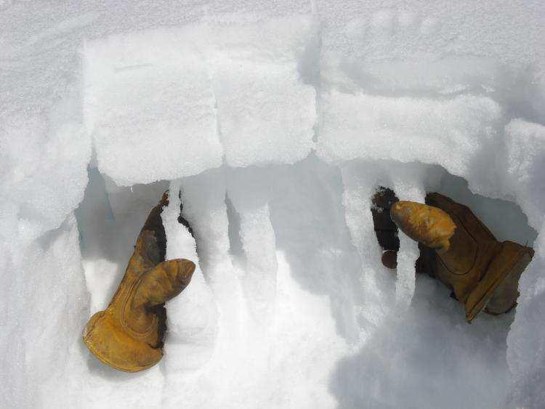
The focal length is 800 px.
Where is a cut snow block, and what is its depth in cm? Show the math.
Location: (408, 129)
Edge pixels: (322, 128), (496, 131)
Span in pixels = √((496 - 322)² + (131 - 128)²) = 174 px
Physical span ≈ 24.1 cm
Depth = focal length × physical span / span in pixels = 800 × 24.1 / 174 = 110.8 cm
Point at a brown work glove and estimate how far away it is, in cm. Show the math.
Location: (139, 302)
Edge pixels: (115, 367), (167, 192)
Span in pixels = √((167 - 115)² + (367 - 192)²) = 183 px
Physical span ≈ 27.5 cm
Depth = focal length × physical span / span in pixels = 800 × 27.5 / 183 = 120.2 cm
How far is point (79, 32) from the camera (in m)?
1.174
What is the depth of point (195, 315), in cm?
120.4
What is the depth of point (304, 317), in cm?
130.8
